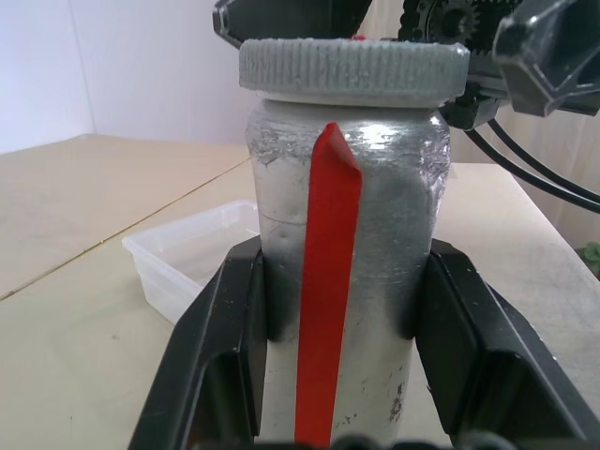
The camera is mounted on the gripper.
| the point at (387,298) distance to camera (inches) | 3 |
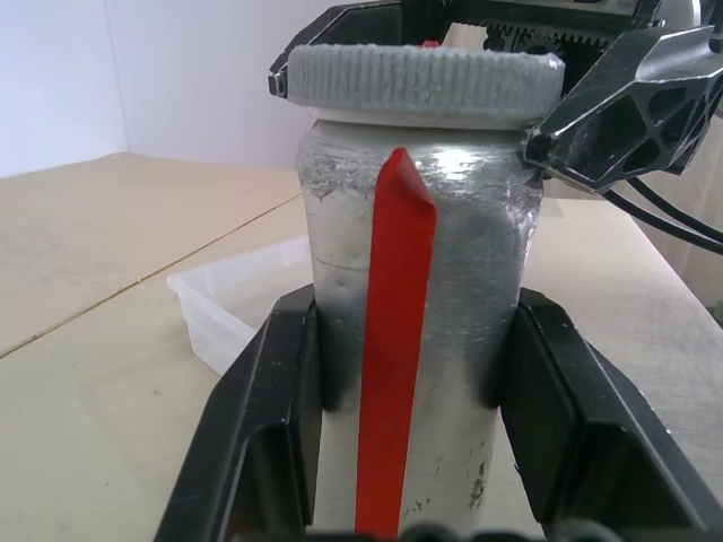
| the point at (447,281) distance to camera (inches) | 3 |
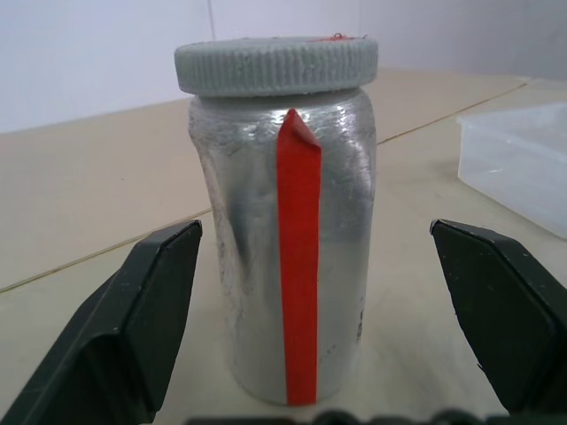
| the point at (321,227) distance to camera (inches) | 3 |
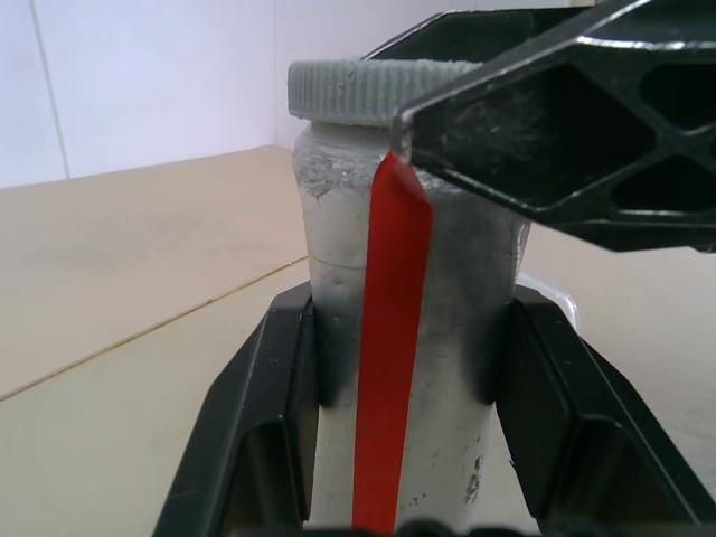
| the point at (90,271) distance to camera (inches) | 13 |
